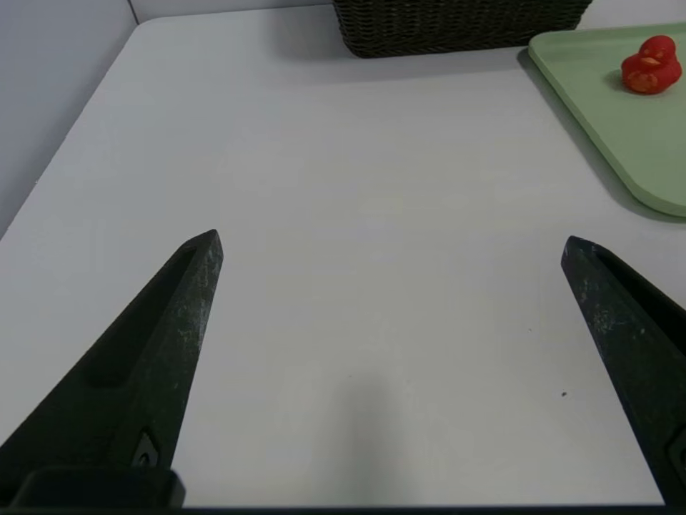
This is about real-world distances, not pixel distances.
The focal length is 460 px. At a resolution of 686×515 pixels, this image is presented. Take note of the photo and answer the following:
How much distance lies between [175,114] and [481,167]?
27.2cm

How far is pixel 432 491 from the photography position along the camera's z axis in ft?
0.623

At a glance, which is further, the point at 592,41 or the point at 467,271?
the point at 592,41

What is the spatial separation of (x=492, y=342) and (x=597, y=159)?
0.186 metres

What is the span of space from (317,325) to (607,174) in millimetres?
233

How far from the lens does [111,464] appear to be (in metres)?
0.064

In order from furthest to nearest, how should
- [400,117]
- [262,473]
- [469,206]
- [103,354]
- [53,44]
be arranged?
[53,44] → [400,117] → [469,206] → [262,473] → [103,354]

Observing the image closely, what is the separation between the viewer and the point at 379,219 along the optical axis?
30.4 centimetres

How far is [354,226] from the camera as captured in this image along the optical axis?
302 millimetres

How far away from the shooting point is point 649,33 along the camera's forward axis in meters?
0.452

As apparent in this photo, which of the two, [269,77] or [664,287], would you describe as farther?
[269,77]

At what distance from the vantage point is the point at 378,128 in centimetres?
38.0

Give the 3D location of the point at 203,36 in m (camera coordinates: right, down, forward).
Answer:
(-0.160, -0.254, 0.534)

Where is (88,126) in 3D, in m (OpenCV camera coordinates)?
(-0.226, -0.117, 0.415)

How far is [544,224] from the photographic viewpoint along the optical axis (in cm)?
29.0

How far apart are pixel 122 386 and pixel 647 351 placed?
3.71 inches

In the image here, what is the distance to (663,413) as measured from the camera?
8.1 cm

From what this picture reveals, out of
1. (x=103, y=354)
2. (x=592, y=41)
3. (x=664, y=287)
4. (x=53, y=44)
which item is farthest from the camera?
(x=592, y=41)

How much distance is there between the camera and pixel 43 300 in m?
0.278

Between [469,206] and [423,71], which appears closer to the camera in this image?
[469,206]

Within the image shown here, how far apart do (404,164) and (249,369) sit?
19.1 centimetres

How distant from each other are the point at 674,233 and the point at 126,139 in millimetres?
415

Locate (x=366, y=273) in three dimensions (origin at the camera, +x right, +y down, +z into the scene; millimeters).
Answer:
(15, 10, 274)
